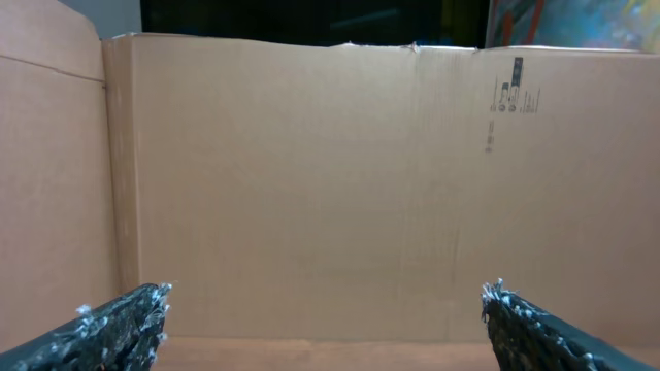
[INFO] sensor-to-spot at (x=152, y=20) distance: 106 in
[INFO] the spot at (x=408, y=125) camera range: 31 in
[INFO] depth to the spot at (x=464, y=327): 35 in
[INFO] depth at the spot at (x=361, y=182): 32 in
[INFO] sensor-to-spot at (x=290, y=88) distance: 31 in
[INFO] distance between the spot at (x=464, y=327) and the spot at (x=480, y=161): 17 in
